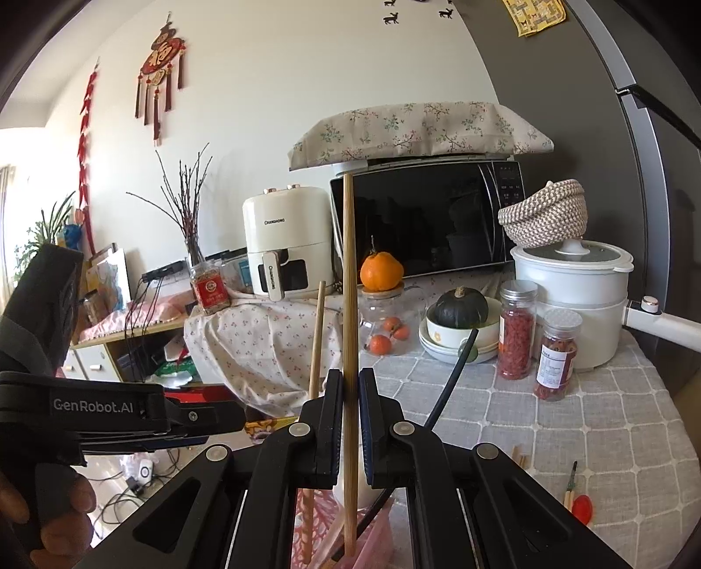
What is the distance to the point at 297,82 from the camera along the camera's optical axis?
2.262ft

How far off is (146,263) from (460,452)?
130.1cm

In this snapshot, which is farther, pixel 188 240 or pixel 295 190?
pixel 188 240

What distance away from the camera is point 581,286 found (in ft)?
0.875

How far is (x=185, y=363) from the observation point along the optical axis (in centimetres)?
74.1

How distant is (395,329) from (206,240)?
0.795m

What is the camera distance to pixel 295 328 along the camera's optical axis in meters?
0.627

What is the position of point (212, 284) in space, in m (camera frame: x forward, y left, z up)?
(0.690, 0.395, 0.066)

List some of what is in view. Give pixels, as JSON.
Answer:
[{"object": "holder", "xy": [316, 516]}]

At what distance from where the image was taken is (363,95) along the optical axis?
70.0 cm

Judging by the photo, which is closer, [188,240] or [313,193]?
[313,193]

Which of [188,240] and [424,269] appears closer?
[424,269]

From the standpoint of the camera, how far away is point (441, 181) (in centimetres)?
50.8

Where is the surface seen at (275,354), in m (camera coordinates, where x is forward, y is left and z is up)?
(0.639, 0.189, -0.113)

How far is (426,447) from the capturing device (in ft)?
0.222

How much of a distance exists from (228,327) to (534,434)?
69.3cm

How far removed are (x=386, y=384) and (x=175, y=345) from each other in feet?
2.649

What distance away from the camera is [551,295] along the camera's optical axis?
0.307 m
